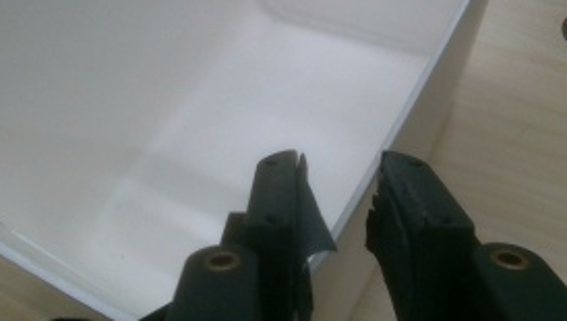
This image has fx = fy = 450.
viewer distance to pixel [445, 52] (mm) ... 152
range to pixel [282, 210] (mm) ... 79
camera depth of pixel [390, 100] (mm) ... 284
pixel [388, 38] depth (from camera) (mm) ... 300
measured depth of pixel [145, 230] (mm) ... 259
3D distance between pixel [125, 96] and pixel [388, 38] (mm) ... 173
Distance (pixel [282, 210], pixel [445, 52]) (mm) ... 103
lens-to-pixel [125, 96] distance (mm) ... 273
